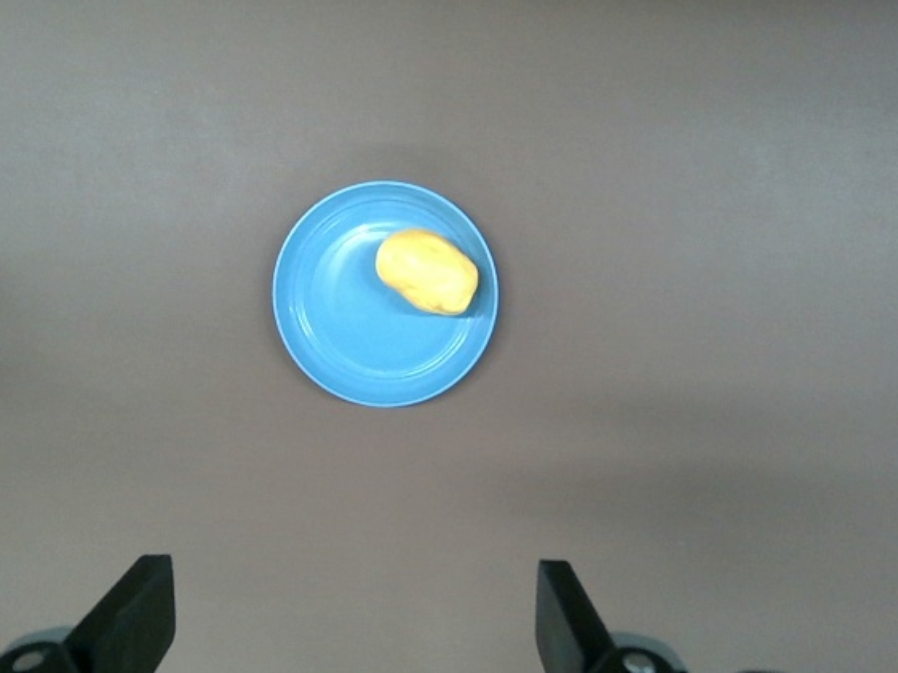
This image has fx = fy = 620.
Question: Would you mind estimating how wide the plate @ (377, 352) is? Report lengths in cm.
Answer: That'd be about 20.0 cm.

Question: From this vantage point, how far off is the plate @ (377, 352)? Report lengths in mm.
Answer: Estimated at 572 mm.

